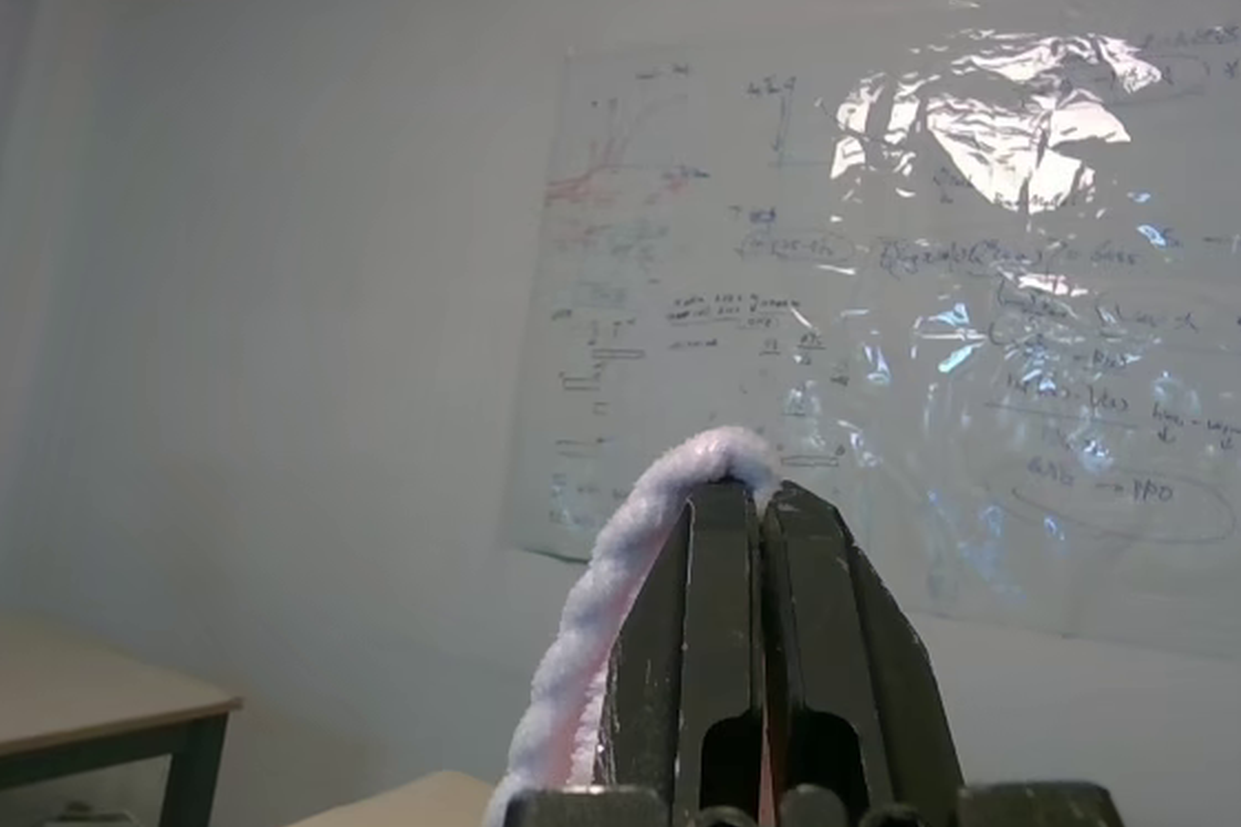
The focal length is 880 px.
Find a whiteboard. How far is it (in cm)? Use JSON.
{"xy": [1023, 264], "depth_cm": 110.4}
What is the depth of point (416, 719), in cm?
145.8
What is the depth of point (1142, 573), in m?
1.014
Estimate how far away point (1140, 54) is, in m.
1.062
